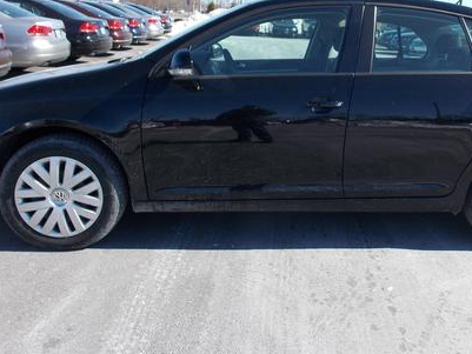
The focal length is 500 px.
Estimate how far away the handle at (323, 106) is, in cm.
260.2
